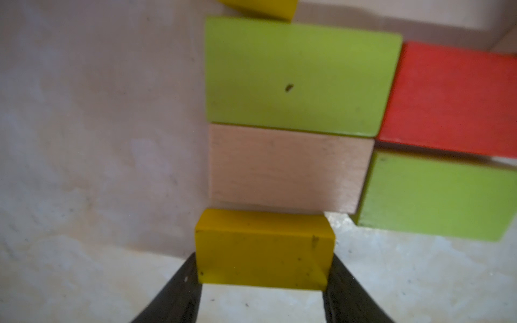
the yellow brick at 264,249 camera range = 0.08 m.
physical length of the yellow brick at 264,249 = 0.06 m.
